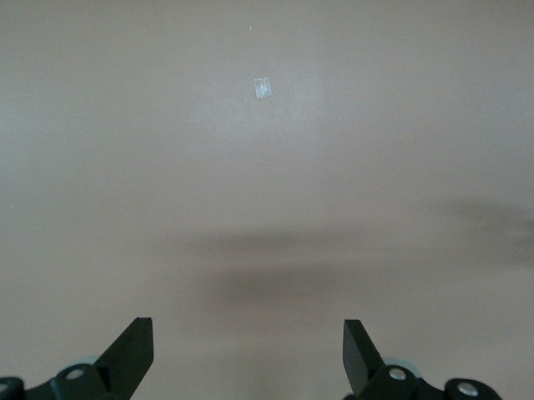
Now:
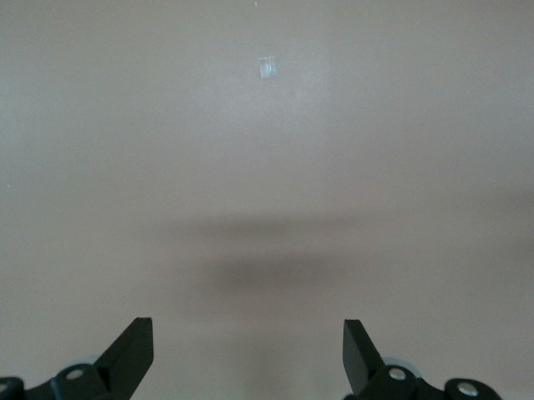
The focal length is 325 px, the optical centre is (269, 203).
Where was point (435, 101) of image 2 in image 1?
[427, 117]
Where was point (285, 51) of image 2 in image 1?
[280, 72]
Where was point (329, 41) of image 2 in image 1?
[321, 62]
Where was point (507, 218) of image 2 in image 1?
[503, 231]
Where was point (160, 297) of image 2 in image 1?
[160, 315]
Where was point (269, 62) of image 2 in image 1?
[264, 82]
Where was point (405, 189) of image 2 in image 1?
[401, 203]
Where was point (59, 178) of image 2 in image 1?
[61, 198]
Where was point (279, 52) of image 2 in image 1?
[273, 73]
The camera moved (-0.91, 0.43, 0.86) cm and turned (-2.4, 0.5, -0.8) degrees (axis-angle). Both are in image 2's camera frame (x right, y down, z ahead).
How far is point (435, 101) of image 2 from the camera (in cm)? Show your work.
In image 1: (427, 117)
Lens distortion: small
With the camera's turn undone = (427, 117) rotated by (2.4, -0.5, 0.8) degrees = (427, 105)
Disparity in x = 427 − 435 = -8 px, too small to triangulate
Estimated depth ≈ 50.8 cm
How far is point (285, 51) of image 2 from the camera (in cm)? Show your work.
In image 1: (280, 72)
Lens distortion: small
With the camera's turn undone = (280, 72) rotated by (2.4, -0.5, 0.8) degrees = (279, 56)
Disparity in x = 279 − 285 = -6 px, too small to triangulate
Estimated depth ≈ 49.8 cm
